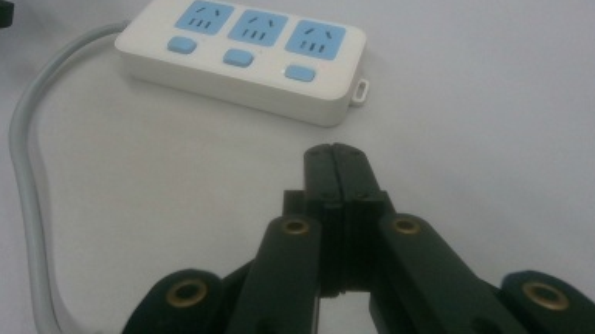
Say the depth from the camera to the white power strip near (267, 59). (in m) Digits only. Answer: 0.217
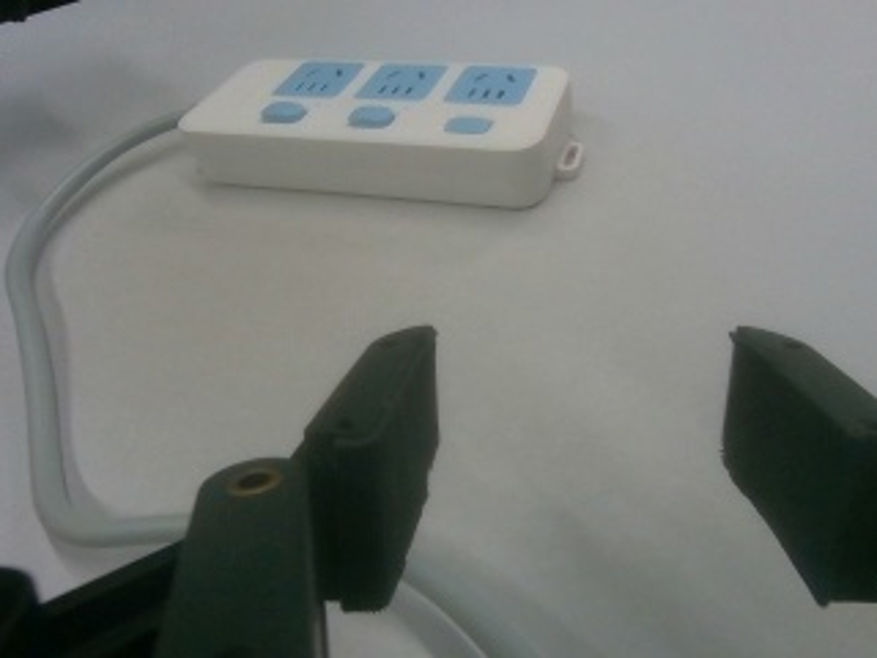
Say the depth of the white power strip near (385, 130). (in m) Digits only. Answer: 0.240
